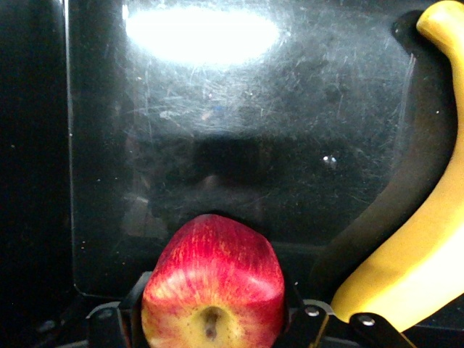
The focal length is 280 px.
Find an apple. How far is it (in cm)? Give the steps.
Pixel: (213, 293)
Edges: (148, 281), (283, 281)
Size in the image = 283 - 148 = 135 px
Actual size ~ 5.9 cm
Depth = focal length * actual size / size in the image = 280 * 5.9 / 135 = 12.2 cm
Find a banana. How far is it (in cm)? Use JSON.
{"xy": [411, 275], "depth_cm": 14.9}
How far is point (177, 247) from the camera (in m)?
0.127
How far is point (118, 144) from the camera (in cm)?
16.1
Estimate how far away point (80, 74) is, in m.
0.150
